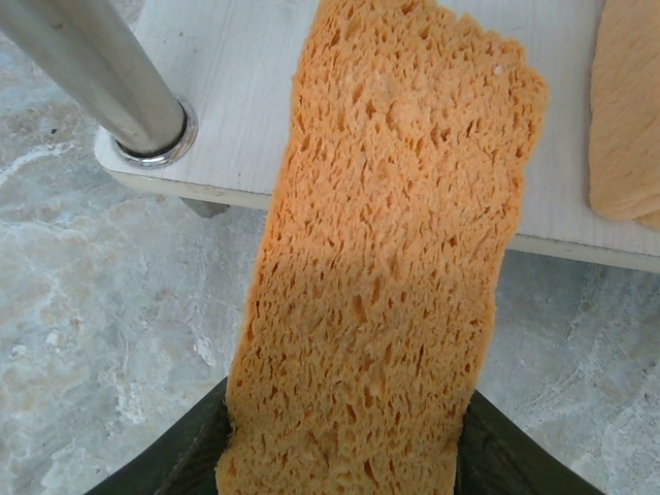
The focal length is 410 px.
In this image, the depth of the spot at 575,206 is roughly 14 centimeters.
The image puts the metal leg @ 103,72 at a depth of 11 centimeters.
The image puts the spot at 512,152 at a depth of 7 centimeters.
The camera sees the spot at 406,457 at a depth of 7 centimeters.
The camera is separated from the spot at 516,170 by 7 centimeters.
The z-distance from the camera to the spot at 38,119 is 22 centimeters.
